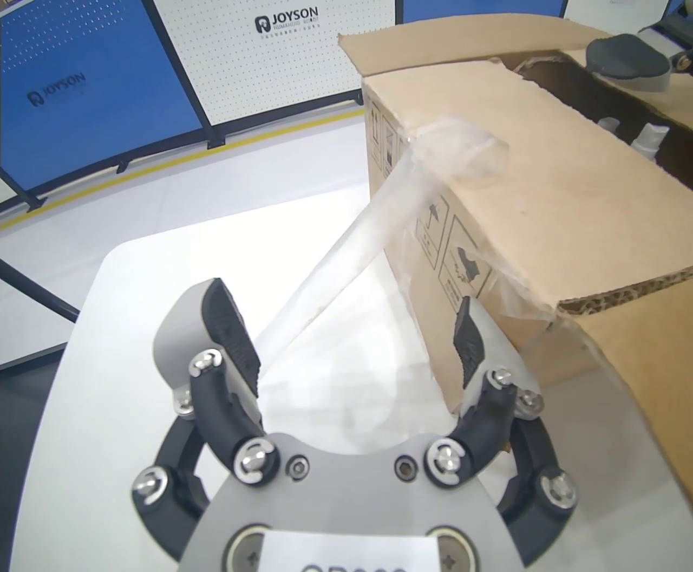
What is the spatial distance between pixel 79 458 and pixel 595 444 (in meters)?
0.437

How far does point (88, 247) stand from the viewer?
1.364m

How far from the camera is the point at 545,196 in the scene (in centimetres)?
9.8

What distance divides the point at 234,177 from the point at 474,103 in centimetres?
174.1

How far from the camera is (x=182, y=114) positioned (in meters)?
1.687

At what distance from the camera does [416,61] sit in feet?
0.671

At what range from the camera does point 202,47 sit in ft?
4.801

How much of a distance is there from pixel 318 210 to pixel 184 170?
1.862 metres

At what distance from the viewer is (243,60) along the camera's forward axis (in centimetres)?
158.4

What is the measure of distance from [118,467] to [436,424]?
0.902ft

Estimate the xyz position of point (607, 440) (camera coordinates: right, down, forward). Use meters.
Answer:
(0.195, 0.118, 0.178)

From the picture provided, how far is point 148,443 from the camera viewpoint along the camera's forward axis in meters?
0.217

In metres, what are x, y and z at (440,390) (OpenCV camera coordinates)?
(0.075, 0.088, 0.216)

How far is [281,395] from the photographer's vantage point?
0.229 metres

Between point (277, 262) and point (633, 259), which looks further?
point (277, 262)

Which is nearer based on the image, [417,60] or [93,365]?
[417,60]

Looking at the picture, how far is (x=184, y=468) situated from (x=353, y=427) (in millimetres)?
160

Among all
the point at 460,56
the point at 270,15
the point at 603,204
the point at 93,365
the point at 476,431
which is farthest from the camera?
the point at 270,15

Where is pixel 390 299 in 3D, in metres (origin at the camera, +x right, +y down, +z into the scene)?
(0.040, 0.014, 0.271)

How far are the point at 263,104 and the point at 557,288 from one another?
2290 millimetres

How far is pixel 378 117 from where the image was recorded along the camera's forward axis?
0.194 metres

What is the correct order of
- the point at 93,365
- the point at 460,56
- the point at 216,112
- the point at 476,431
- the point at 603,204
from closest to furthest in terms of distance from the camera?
the point at 476,431 → the point at 603,204 → the point at 460,56 → the point at 93,365 → the point at 216,112

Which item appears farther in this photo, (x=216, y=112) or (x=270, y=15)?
(x=216, y=112)
